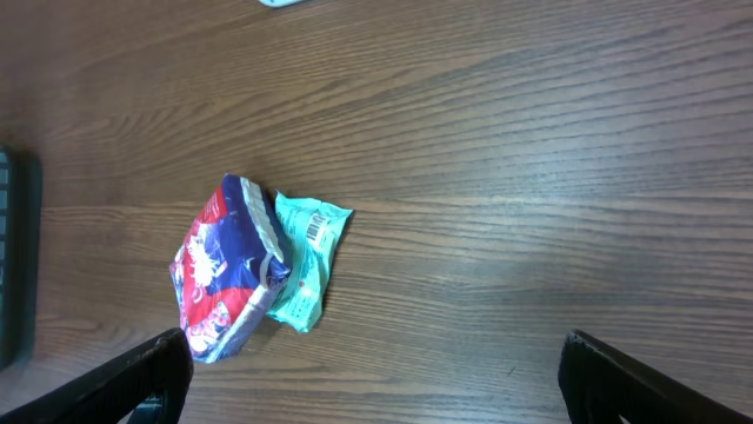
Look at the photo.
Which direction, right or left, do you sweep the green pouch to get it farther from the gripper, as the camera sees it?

left

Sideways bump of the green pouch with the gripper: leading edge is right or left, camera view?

left

